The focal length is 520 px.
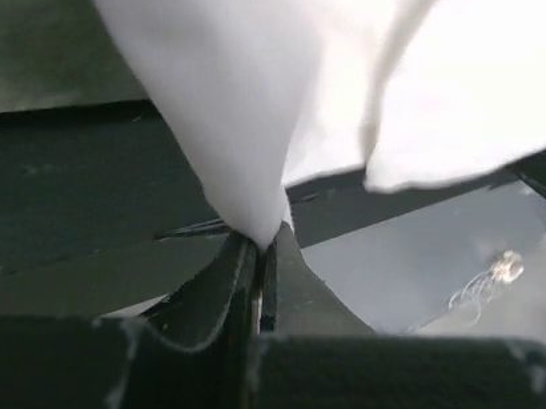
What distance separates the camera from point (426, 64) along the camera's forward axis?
18.4 centimetres

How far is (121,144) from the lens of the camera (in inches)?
6.63

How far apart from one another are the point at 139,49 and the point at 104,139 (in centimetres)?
3.8

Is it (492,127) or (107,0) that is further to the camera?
(492,127)

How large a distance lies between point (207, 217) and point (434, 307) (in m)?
0.479

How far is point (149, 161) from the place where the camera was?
0.181 m

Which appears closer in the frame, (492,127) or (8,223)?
(8,223)

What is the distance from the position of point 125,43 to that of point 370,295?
0.399 metres

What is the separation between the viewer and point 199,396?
0.052 metres

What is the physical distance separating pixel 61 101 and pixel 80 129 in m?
0.012

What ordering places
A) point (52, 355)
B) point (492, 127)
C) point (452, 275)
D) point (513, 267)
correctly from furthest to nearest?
point (513, 267) → point (452, 275) → point (492, 127) → point (52, 355)

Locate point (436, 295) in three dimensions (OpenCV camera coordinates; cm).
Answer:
(19.2, 10.6, 61.7)

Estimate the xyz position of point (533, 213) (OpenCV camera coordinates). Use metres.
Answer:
(0.309, 0.011, 0.608)

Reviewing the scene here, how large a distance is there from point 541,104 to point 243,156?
0.443 ft

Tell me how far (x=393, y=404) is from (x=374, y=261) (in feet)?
1.290

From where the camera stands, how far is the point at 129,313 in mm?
259

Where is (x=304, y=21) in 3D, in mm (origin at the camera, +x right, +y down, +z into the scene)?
(9, -55, 154)

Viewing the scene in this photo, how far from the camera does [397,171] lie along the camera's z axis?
0.213 m

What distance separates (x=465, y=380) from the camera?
32mm

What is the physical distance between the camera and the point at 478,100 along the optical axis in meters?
0.200

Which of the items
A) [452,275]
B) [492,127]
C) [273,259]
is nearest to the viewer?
[273,259]

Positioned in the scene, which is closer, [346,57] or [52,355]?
[52,355]

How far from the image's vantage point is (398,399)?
0.032 m
